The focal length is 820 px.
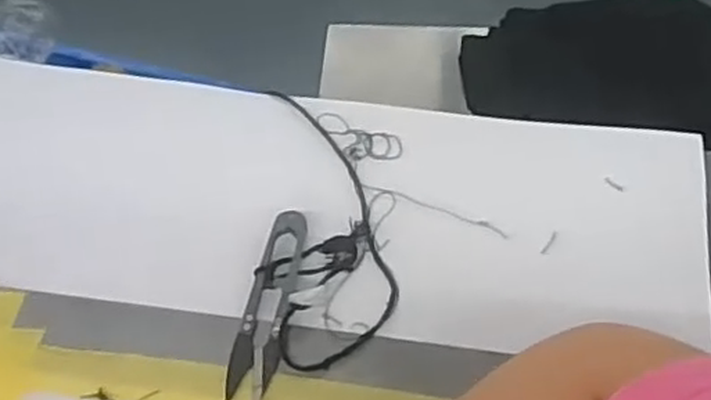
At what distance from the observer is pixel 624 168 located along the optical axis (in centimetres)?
44.5

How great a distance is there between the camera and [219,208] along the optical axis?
445 mm

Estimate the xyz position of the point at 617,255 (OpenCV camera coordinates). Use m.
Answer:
(0.136, 0.029, 0.423)

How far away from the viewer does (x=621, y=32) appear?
806mm

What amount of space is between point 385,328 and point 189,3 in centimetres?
140.4

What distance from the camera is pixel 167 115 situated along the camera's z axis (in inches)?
18.60

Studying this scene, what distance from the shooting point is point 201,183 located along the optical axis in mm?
454

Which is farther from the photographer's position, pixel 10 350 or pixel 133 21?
pixel 133 21

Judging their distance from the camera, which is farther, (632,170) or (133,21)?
(133,21)

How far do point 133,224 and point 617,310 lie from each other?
10.16 inches

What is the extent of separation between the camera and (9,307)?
41.7cm

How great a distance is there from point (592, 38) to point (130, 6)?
1.105m

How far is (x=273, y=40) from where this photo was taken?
1732 mm

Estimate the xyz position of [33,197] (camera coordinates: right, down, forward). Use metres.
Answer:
(-0.177, -0.001, 0.458)

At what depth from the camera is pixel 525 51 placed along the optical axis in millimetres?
818

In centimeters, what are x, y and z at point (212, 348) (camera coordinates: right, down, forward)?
(-6.9, 7.1, 39.7)

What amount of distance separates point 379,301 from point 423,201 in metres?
0.063

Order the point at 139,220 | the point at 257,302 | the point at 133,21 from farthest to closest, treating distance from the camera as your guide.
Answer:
the point at 133,21, the point at 139,220, the point at 257,302

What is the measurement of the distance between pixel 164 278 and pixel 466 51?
50.1 cm

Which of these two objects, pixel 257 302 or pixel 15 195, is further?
pixel 15 195

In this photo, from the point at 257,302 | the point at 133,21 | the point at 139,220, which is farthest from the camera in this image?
the point at 133,21

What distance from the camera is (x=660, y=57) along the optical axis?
2.629ft

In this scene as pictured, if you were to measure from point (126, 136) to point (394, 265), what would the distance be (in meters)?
0.172
